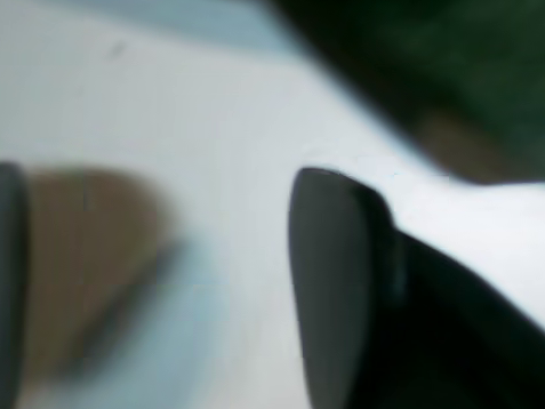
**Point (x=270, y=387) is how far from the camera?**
I'd estimate 14.7 centimetres.

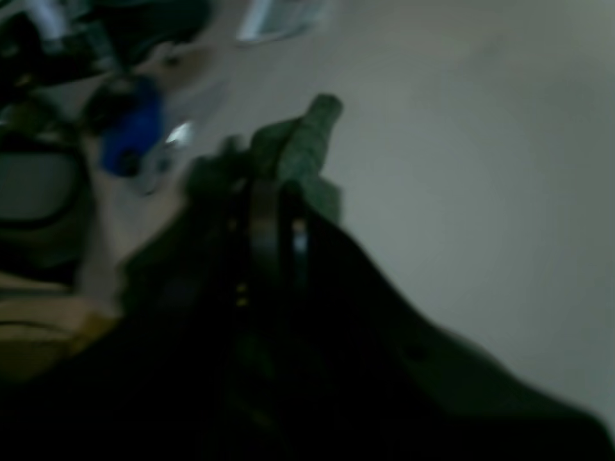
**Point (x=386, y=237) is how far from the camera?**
I'd estimate 19.8 centimetres.

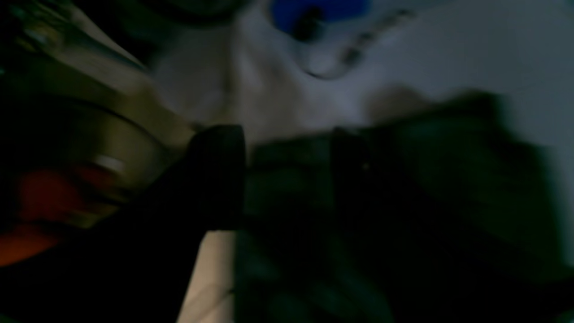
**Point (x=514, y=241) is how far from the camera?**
I'd estimate 12.7 centimetres.

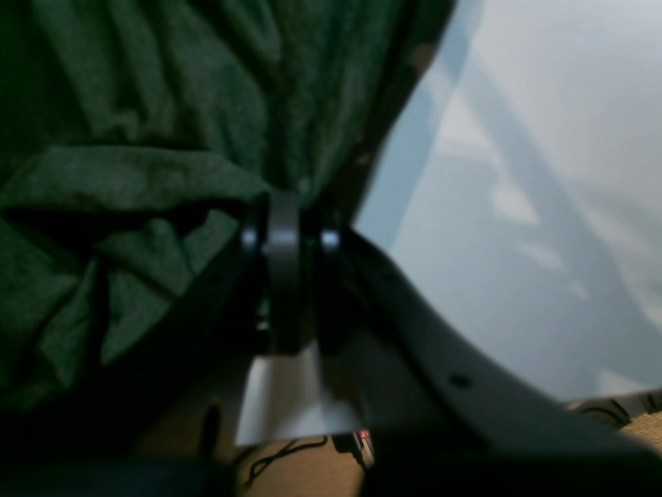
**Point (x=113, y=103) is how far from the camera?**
I'd estimate 14.6 centimetres.

